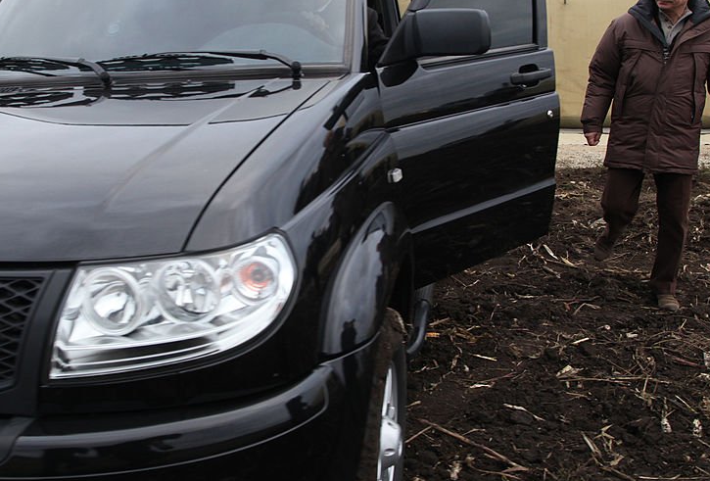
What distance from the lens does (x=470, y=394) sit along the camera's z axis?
3606 mm

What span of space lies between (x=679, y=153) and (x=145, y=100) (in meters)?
3.33

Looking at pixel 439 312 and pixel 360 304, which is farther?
pixel 439 312

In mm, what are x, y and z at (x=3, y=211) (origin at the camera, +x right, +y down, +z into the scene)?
(-795, -66, 1764)

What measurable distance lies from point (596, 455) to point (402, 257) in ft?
3.88

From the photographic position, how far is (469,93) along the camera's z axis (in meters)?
3.45

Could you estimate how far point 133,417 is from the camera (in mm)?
1644

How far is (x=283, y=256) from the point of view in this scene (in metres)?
1.80

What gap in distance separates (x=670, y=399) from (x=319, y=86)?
2.15 m

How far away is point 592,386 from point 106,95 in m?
2.47

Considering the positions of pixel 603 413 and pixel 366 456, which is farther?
pixel 603 413

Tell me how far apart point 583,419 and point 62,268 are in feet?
7.93

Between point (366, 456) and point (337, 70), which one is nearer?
point (366, 456)

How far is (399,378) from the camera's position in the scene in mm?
2435

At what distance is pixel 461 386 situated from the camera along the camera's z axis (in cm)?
369

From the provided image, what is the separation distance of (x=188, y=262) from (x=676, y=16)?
3907 mm

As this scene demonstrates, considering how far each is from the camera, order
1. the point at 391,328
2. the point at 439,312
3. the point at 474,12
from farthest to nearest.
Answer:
the point at 439,312
the point at 474,12
the point at 391,328

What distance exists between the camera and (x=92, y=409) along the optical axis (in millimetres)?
1638

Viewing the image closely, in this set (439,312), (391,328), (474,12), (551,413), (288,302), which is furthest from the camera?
(439,312)

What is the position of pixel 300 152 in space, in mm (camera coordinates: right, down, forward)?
(-139, -222, 2015)

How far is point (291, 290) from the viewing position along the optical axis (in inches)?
70.0

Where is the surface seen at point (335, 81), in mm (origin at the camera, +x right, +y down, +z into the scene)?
(-63, -504, 2543)

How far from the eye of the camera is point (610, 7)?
12640mm
